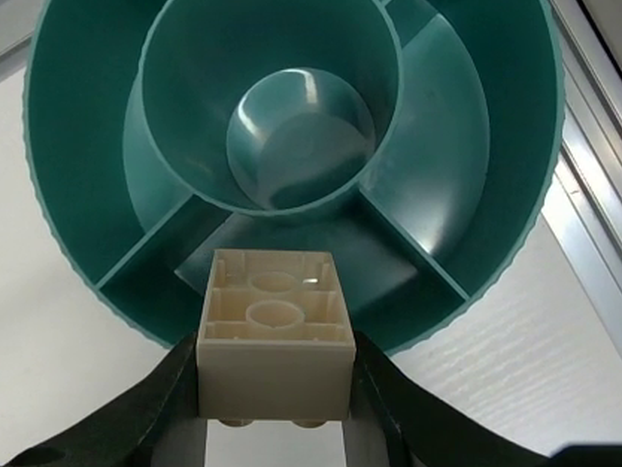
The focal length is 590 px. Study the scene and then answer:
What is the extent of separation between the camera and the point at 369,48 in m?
0.16

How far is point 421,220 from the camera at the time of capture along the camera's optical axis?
0.21m

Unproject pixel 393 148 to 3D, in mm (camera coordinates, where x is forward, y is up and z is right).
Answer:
(217, 31, 30)

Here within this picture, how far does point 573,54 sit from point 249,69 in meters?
0.16

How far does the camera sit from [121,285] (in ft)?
0.56

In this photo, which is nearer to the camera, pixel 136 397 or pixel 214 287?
pixel 136 397

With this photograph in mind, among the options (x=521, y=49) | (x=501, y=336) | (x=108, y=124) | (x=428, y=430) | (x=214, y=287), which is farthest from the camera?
(x=501, y=336)

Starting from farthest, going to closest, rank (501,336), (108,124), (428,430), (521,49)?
1. (501,336)
2. (108,124)
3. (521,49)
4. (428,430)

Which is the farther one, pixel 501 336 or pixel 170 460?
pixel 501 336

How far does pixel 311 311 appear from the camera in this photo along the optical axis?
13.5 cm

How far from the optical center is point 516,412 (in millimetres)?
248

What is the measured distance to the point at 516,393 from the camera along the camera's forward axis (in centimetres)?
24.8

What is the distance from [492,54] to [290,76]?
0.228 ft

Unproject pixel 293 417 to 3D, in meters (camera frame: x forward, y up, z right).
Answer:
(0.123, -0.039, -0.004)

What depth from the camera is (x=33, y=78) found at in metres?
0.16

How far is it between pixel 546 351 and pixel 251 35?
0.17 m

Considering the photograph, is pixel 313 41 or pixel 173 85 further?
pixel 313 41

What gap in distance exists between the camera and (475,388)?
249mm

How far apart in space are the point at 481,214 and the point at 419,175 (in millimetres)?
28

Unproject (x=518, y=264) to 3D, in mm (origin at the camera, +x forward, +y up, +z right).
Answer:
(248, -13, 86)

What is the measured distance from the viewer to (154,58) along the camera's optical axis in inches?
5.44

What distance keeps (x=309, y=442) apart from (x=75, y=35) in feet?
0.60

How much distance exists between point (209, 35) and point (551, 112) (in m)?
0.09
